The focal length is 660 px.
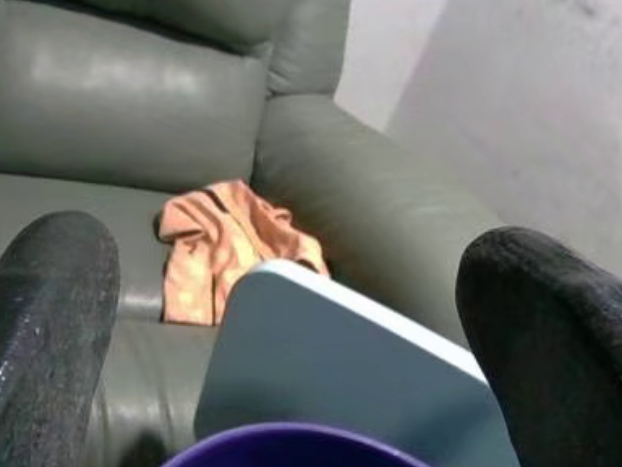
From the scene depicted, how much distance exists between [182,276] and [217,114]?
31.8 centimetres

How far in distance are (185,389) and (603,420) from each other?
60.3 cm

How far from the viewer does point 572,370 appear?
0.250 feet

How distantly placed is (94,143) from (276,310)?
1.703ft

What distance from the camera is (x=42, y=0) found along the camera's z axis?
88.0cm

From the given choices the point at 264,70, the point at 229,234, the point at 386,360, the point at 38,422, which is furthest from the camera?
the point at 264,70

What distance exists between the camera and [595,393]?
2.84 inches

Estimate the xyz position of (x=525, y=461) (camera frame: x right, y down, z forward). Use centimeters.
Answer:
(2.8, 3.0, 9.2)

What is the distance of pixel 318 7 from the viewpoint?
3.716ft

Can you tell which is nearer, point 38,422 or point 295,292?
point 38,422

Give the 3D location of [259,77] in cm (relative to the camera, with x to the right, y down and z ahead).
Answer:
(-8.5, -26.1, 108.6)

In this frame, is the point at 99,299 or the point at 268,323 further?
the point at 268,323

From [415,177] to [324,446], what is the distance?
0.579 metres

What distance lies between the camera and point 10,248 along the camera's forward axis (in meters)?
0.085

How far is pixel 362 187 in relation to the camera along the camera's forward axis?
94.4 centimetres

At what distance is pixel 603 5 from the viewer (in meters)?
1.201

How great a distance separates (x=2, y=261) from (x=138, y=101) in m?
0.901

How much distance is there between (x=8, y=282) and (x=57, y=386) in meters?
0.013

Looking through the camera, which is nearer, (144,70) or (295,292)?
(295,292)

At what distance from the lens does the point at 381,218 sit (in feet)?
2.963

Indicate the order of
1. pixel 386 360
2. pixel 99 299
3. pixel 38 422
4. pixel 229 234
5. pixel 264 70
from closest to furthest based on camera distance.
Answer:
pixel 38 422 → pixel 99 299 → pixel 386 360 → pixel 229 234 → pixel 264 70

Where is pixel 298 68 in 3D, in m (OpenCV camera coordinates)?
(-0.022, -0.284, 1.129)

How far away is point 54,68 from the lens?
2.853 ft
